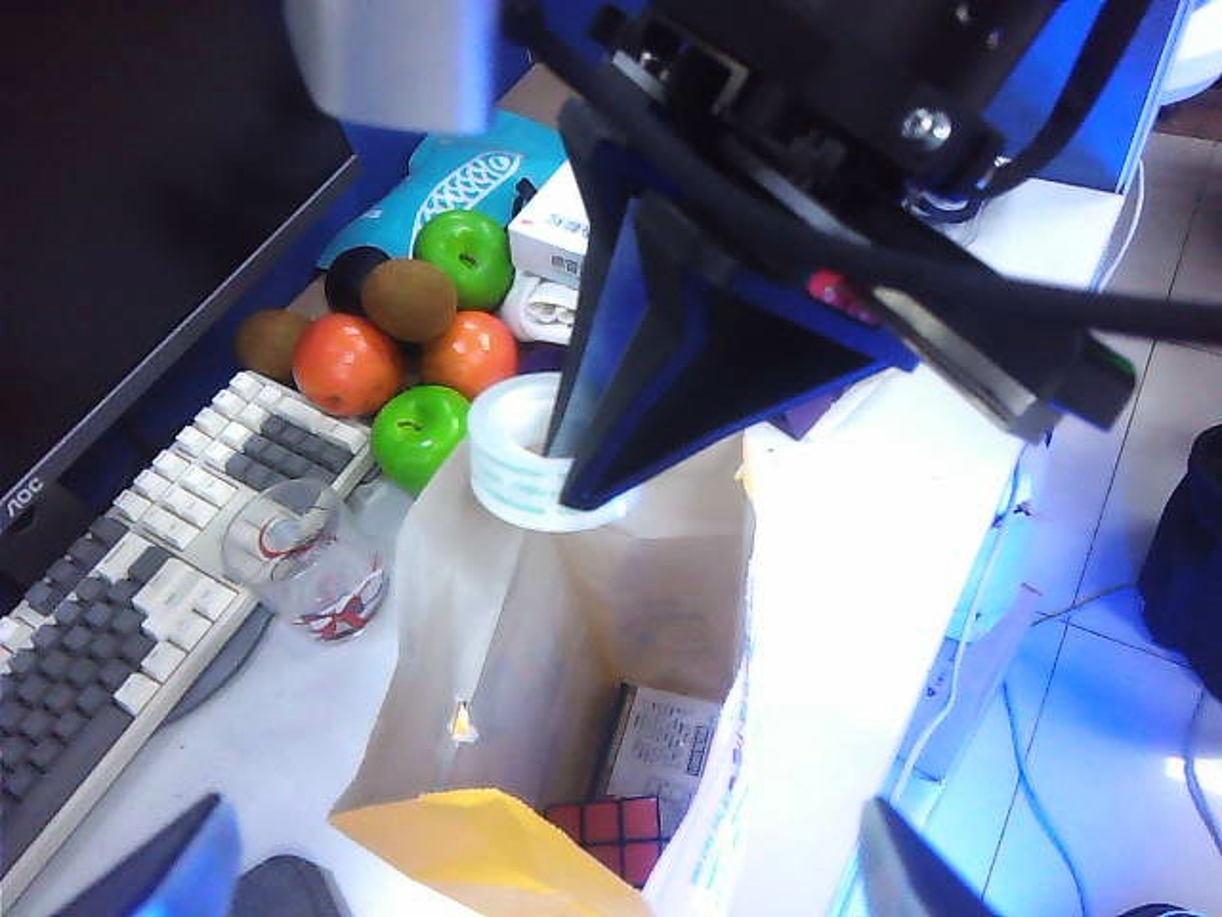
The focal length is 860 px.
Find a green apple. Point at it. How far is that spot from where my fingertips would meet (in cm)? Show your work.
Where the fingertips would meet: pixel (542, 808), depth ≈ 9.5 cm
Green apple: pixel (464, 243), depth ≈ 66.9 cm
Forward = object depth - fingertip depth = 66.9 - 9.5 = 57.4 cm
Right of the fingertips ≈ -11.6 cm
Down from the fingertips ≈ -20.6 cm
Total distance = √(forward² + right² + down²) = √(57.4² + (-11.6)² + (-20.6)²) = 62.1 cm
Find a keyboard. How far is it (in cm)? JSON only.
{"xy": [128, 616], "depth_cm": 58.1}
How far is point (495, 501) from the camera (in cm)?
22.0
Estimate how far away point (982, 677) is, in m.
0.974
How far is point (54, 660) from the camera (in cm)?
56.5
